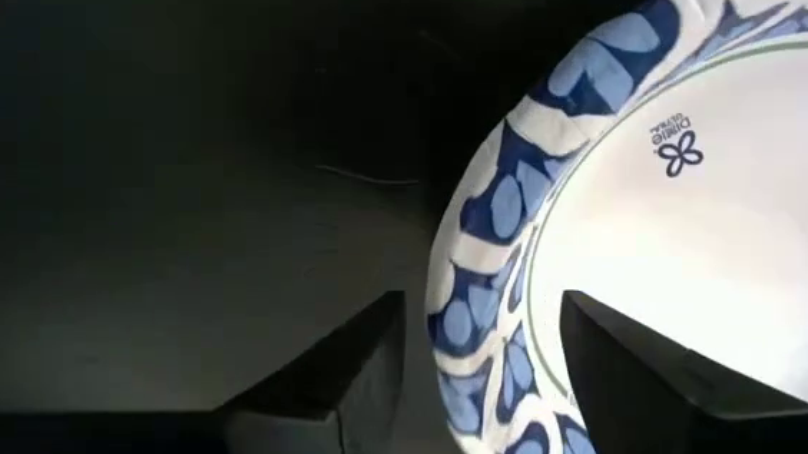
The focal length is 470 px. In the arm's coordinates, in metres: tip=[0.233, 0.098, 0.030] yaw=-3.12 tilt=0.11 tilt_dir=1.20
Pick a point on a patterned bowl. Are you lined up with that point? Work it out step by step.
Patterned bowl: at (684, 184)
Where the gripper would land: (496, 318)
Gap right in the picture: about 0.049 m
Gap up in the picture: about 0.025 m
Picture right, in the arm's axes = (cos(yaw), sin(yaw)) = (cos(-3.12), sin(-3.12)) = (-1.000, -0.022)
Picture up, in the arm's axes = (-sin(yaw), cos(yaw)) = (0.022, -1.000)
Move = gap right * picture right + gap up * picture up = 0.049 * (-1.000, -0.022) + 0.025 * (0.022, -1.000) = (-0.048, -0.026) m
New position = tip + move = (0.233, 0.098) + (-0.048, -0.026) = (0.185, 0.072) m
Length of the move = sqrt((-0.048)^2 + (-0.026)^2) = 0.055 m
Lined up (within 0.02 m)? 0.055 >= 0.02, so no
